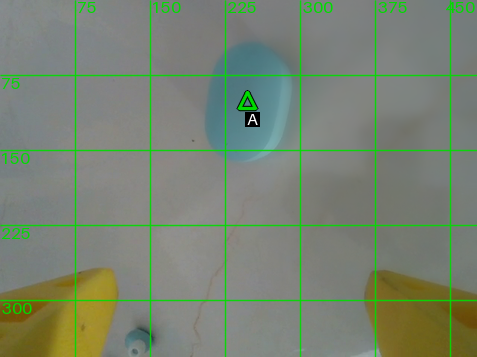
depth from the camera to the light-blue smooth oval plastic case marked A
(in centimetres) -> roughly 14.2 centimetres
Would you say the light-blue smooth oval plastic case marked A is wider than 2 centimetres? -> yes
